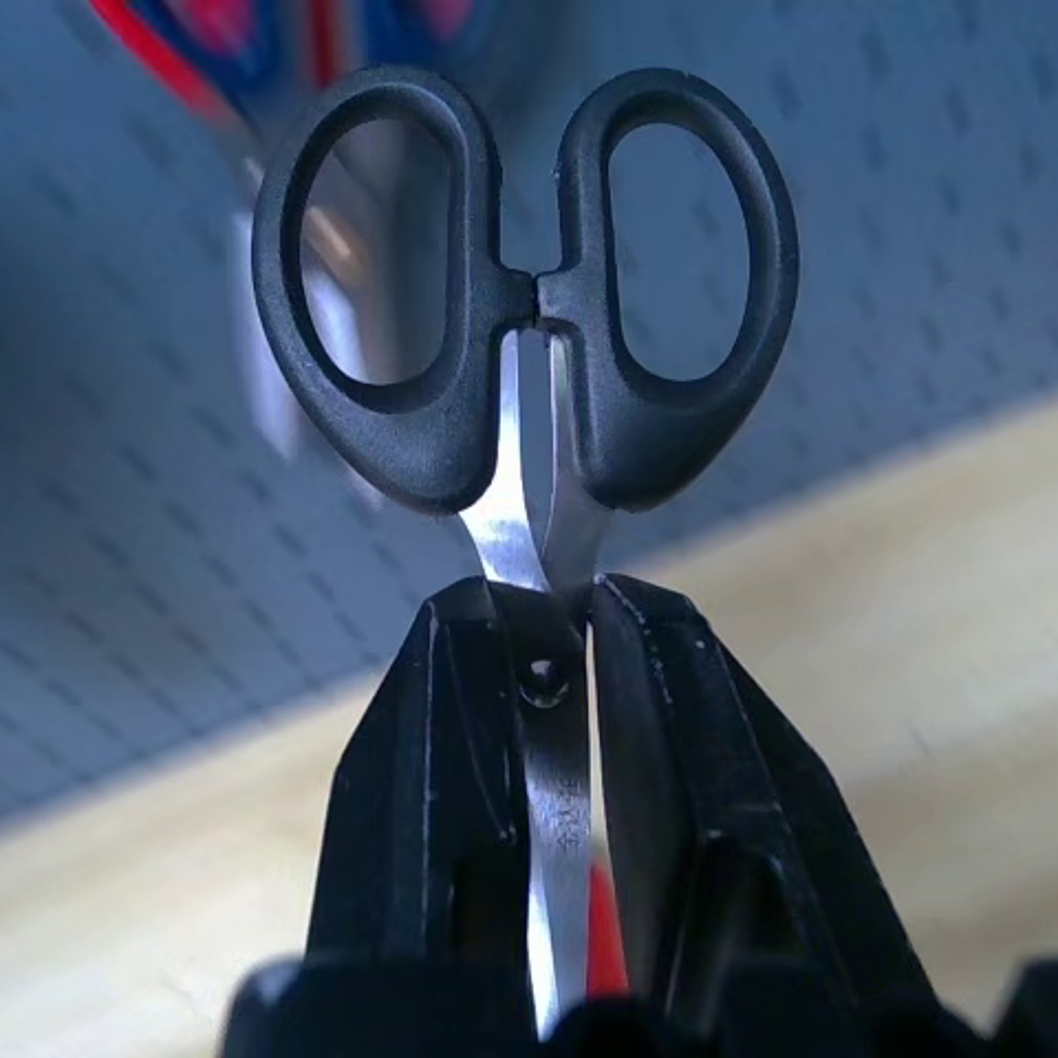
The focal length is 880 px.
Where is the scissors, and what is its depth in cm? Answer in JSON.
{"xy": [433, 439], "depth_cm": 9.1}
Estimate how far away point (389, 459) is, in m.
0.092
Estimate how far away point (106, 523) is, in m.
0.261
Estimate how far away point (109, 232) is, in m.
0.200
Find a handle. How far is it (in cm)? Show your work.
Location: (646, 430)
Endpoints: (667, 71), (667, 497)
Span in pixels = 497 - 71 = 426 px
Real span ~ 4.7 cm
Depth = focal length * real span / span in pixels = 880 * 4.7 / 426 = 9.7 cm
